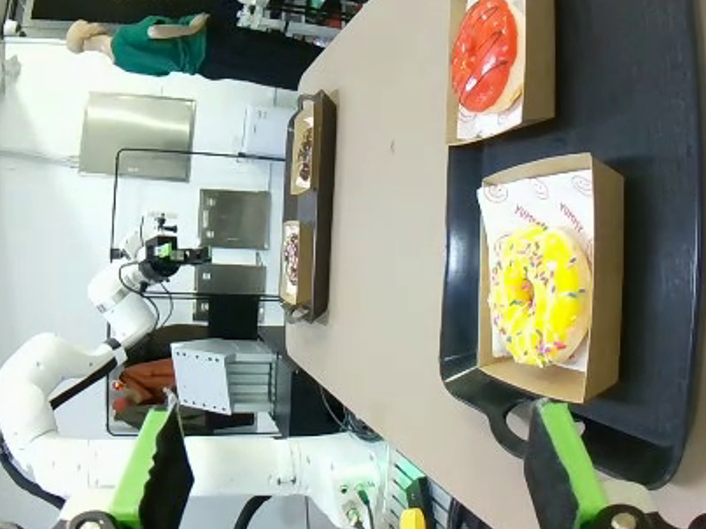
Tell which is farther away: point (69, 293) or point (321, 458).
Answer:
point (69, 293)
How much is the distance from point (270, 81) to point (275, 370) (m)?
Answer:
1.63 m
I need to know if point (305, 465) is closer than 0.8 m to the camera.
Answer:
no
